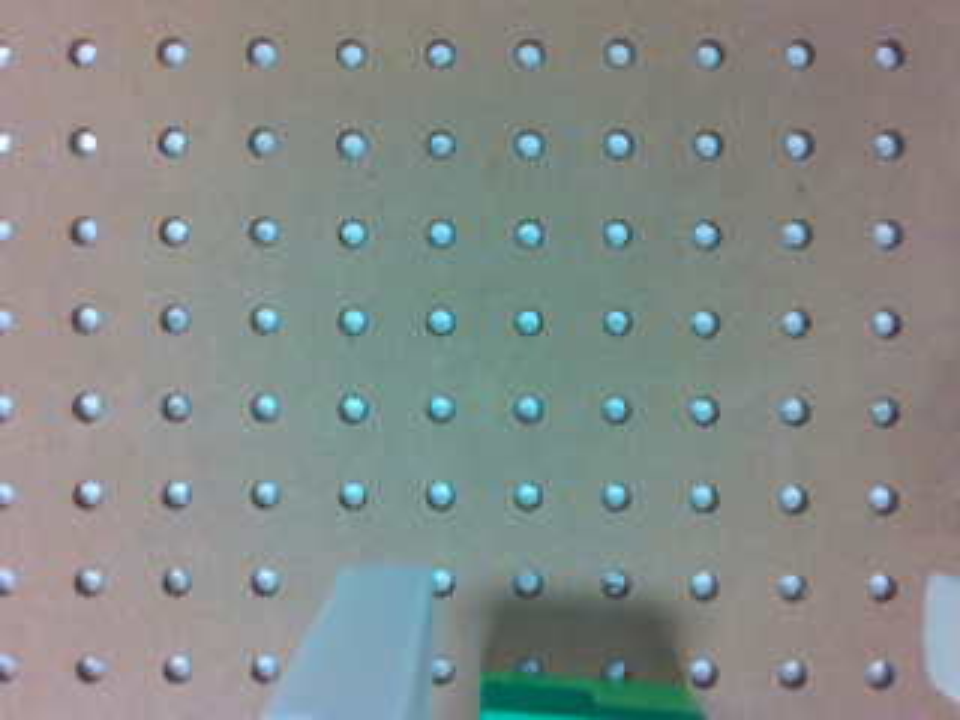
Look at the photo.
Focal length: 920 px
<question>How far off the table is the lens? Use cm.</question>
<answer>About 26.3cm</answer>
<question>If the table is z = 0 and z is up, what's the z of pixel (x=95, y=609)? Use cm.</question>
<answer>About 0.0cm</answer>
